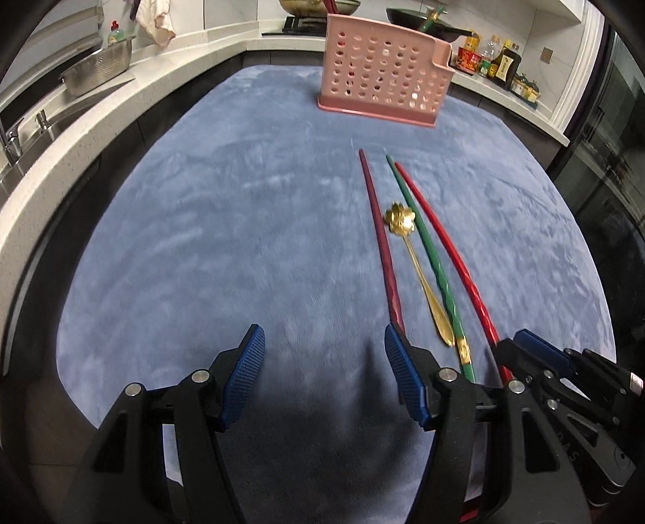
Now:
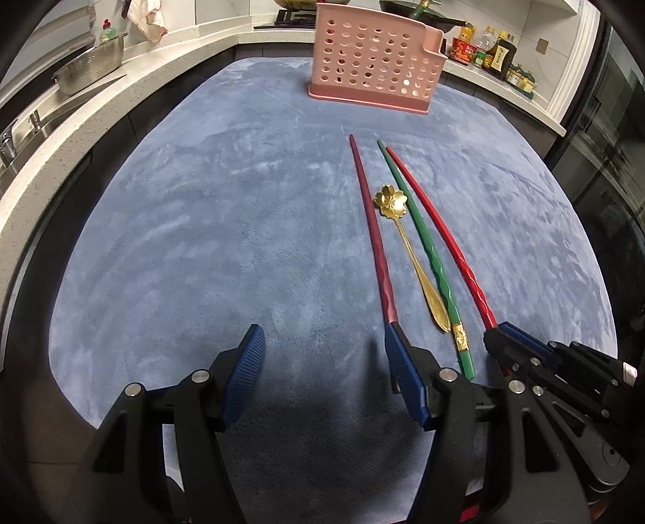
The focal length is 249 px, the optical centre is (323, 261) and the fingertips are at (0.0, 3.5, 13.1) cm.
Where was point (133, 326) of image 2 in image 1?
[145, 336]
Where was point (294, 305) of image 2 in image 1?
[306, 320]
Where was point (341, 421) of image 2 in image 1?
[350, 429]
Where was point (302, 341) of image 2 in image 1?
[314, 354]
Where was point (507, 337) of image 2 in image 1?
[519, 349]
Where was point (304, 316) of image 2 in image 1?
[316, 331]
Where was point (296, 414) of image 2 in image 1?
[308, 424]
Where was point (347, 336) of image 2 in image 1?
[358, 351]
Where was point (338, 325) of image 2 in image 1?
[348, 340]
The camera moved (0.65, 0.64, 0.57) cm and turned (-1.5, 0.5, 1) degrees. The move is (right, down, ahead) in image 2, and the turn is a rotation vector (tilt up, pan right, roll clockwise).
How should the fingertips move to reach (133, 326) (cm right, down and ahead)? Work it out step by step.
In image 1: (145, 336)
Lens distortion: too large to triangulate
Estimated depth ≈ 12.6 cm
Right of the camera ≈ -12.7 cm
Down from the camera ≈ 4.3 cm
From the fingertips = (right, down, depth) - fingertips = (-12.7, 4.3, 12.6) - (0.0, 3.5, 13.1) = (-12.7, 0.8, -0.5) cm
Between the fingers? no
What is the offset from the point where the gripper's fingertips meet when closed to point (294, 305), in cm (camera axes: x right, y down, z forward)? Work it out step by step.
In image 1: (306, 320)
Lens distortion: small
Without the rotation = (306, 320) rotated by (1.5, -0.5, -1) degrees = (305, 313)
Parallax in x = 305 - 294 = 11 px
Pixels from centre = 305 - 323 = -18 px
Depth = (focal length · move right - pixels from centre · move ahead) / parallax = (249 · 0.65 - (-18) · 0.57) / 11 = (161.85 - (-10.26)) / 11 = 172.11 / 11 = 15.6 cm
Right of the camera = (x - centre x) · depth / focal length = (294 - 323) · 15.6 / 249 = -1.8 cm
Down from the camera = (y - centre y) · depth / focal length = (305 - 261) · 15.6 / 249 = 2.8 cm
From the fingertips = (right, down, depth) - fingertips = (-1.8, 2.8, 15.6) - (0.0, 3.5, 13.1) = (-1.8, -0.7, 2.5) cm
Between the fingers? no
